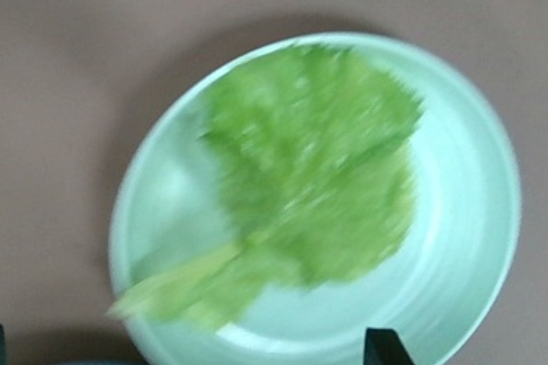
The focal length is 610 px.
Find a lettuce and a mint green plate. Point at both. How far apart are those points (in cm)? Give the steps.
Lettuce: pixel (309, 126), depth: about 27.9 cm
Mint green plate: pixel (285, 364), depth: about 32.0 cm
Difference in the image plane: about 12.6 cm
Depth difference = 32.0 - 27.9 = 4.1 cm
Total distance = sqrt(difference in the image plane^2 + depth difference^2) = sqrt(12.6^2 + 4.1^2) = 13.3 cm
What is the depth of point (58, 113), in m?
0.282
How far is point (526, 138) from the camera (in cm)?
31.8
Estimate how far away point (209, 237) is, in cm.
29.9
